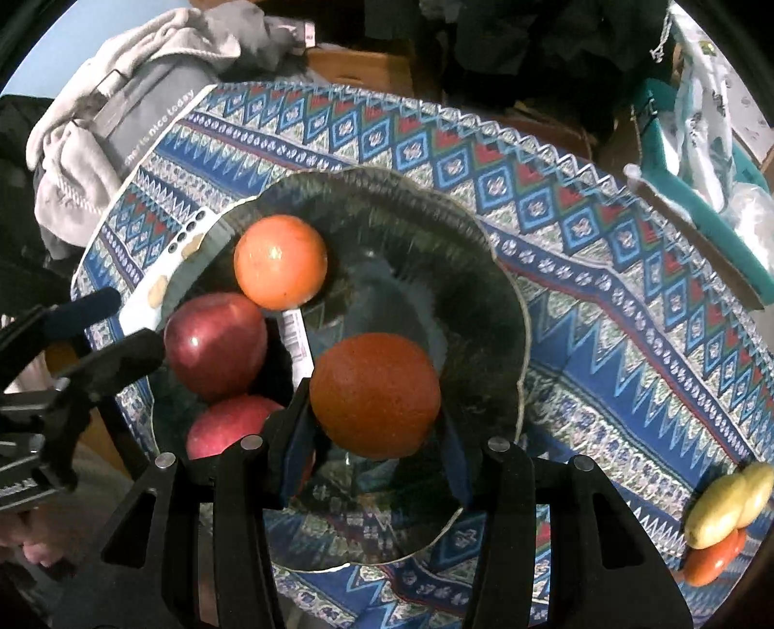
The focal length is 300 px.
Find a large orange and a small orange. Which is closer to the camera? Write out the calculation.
Large orange: pixel (375, 389), depth ≈ 8.8 cm
Small orange: pixel (280, 258), depth ≈ 17.2 cm
Comparison: 8.8 < 17.2
Answer: large orange
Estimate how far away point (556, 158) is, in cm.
17.8
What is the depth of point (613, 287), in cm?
13.7
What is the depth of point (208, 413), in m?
0.143
